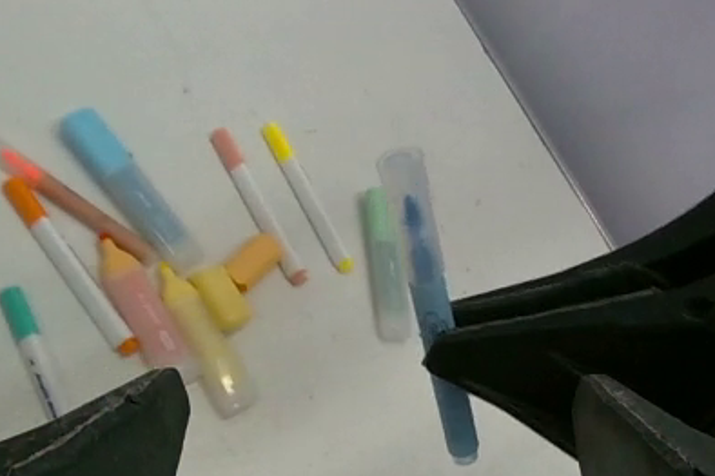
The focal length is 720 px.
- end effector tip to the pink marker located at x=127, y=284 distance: 0.31 m.
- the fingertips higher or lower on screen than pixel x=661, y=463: Higher.
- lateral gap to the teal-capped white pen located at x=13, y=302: 0.21 m to the left.
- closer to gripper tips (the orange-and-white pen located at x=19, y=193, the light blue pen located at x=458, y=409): The light blue pen.
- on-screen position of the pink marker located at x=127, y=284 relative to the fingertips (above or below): Above.
